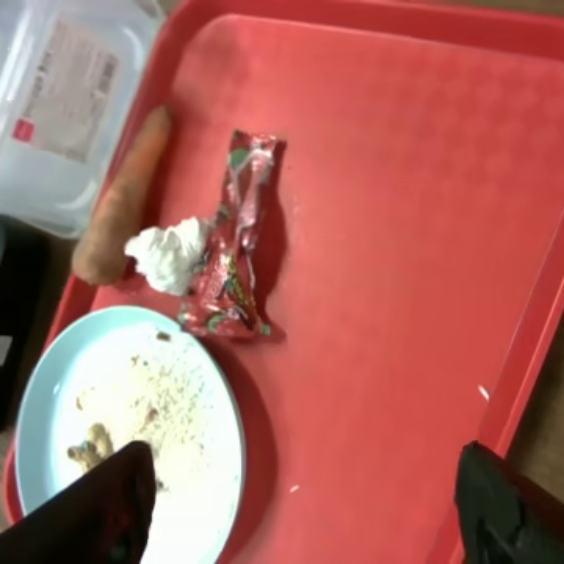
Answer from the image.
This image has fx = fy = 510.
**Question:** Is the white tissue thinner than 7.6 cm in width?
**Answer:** Yep.

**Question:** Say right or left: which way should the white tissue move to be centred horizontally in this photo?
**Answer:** Right.

